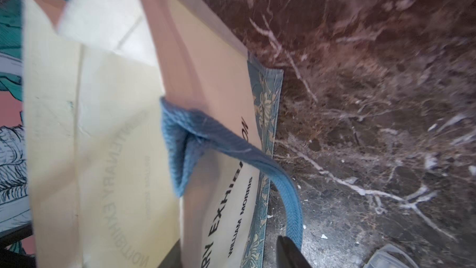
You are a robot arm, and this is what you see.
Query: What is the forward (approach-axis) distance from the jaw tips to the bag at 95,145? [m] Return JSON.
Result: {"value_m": 0.11}
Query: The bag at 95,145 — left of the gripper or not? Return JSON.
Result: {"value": true}
